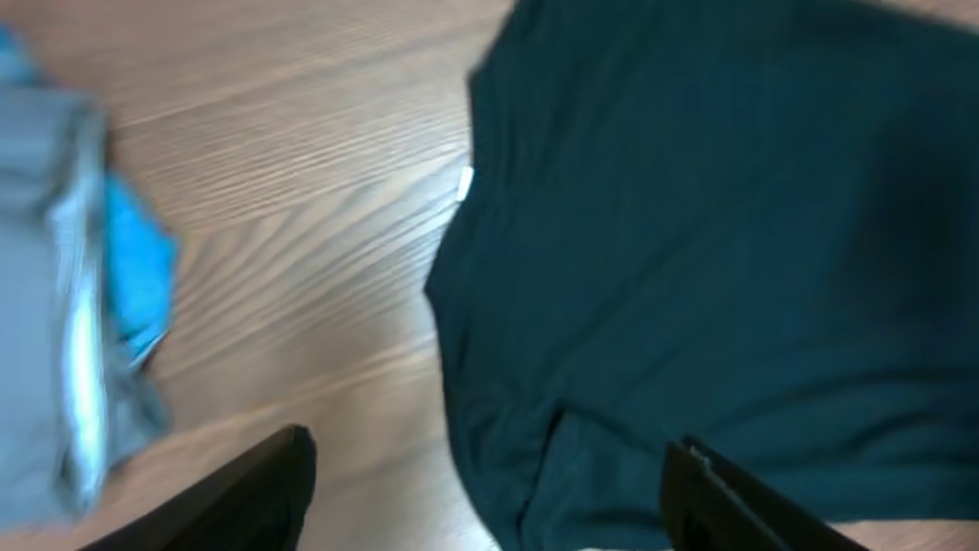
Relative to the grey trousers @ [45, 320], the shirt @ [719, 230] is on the right in the image.
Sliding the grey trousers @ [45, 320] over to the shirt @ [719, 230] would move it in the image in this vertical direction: up.
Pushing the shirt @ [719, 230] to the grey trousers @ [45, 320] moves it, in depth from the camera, closer
